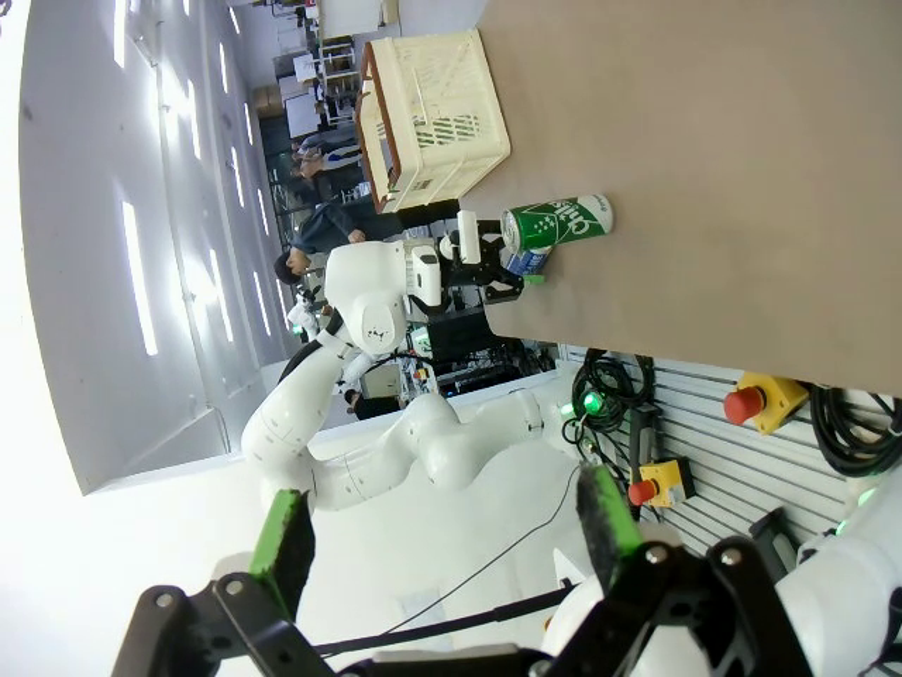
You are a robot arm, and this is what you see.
Width of the green can please.
1. 1.3 in
2. 2.0 in
2. 2.0 in
Distance, the basket at (x=430, y=127) to the green can at (x=546, y=224)?
1. 13.2 in
2. 27.1 in
3. 55.5 in
1. 13.2 in
